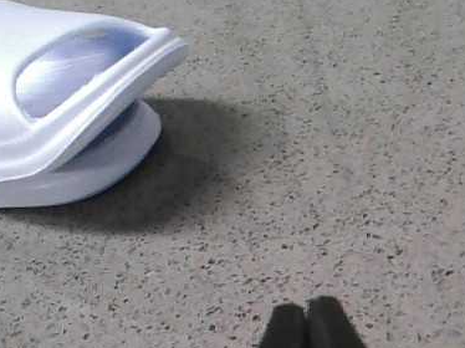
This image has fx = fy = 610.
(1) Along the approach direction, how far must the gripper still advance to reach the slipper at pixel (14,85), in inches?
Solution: about 5.5in
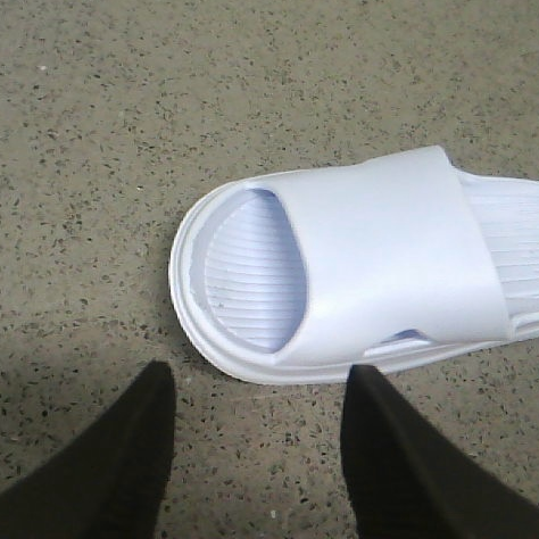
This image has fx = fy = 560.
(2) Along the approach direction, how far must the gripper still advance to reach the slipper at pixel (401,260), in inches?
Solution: about 4.2in
